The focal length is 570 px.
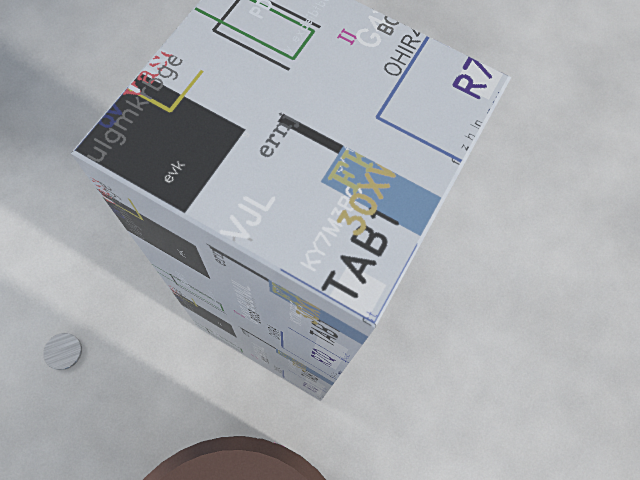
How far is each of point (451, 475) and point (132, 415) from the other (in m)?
0.158

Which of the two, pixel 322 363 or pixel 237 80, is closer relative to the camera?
pixel 237 80

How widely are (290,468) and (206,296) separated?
0.197ft

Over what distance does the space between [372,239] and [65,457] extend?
0.226m

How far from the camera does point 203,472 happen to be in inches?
6.61

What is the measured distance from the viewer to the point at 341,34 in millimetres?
132

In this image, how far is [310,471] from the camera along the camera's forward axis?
172mm

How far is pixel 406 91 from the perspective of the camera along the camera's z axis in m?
0.128

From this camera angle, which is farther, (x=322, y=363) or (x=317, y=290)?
(x=322, y=363)

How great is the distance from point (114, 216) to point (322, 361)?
0.184 metres

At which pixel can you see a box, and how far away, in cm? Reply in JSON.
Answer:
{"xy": [289, 169], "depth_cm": 11.9}

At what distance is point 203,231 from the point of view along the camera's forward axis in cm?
11.5

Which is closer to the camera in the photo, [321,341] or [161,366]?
[321,341]

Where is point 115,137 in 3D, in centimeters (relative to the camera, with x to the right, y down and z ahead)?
(-4.3, -2.2, 11.9)

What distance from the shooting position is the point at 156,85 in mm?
124

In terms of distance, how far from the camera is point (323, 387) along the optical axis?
0.752 feet

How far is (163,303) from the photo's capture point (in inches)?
11.64

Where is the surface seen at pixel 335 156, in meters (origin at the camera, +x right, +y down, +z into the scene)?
(0.003, -0.018, 0.121)
